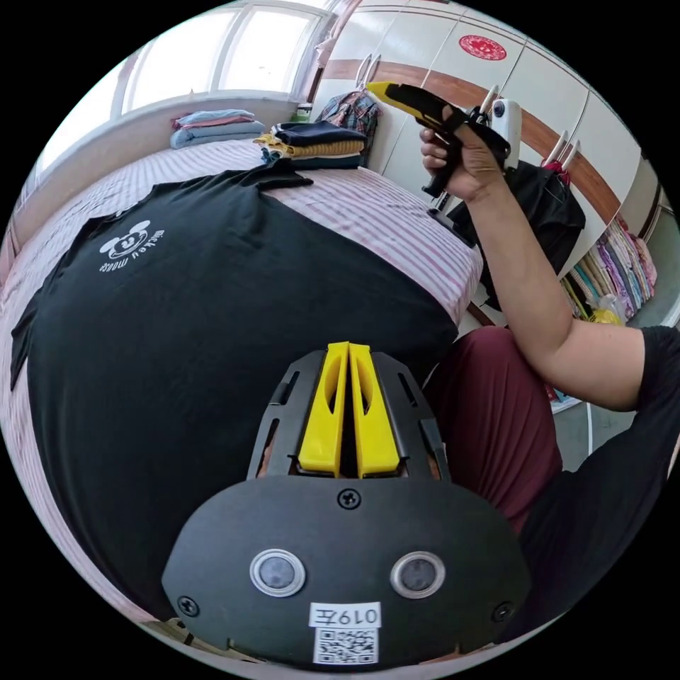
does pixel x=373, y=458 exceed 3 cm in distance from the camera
Yes.
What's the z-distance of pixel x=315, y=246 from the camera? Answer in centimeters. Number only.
27
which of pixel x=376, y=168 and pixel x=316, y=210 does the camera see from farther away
pixel x=376, y=168
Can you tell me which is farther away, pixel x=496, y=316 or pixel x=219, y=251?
pixel x=496, y=316
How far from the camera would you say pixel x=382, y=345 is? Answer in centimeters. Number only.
21
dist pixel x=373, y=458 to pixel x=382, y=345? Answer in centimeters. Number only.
16
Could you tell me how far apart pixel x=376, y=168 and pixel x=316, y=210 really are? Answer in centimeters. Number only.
135
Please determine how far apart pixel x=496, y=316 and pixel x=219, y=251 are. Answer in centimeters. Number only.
157
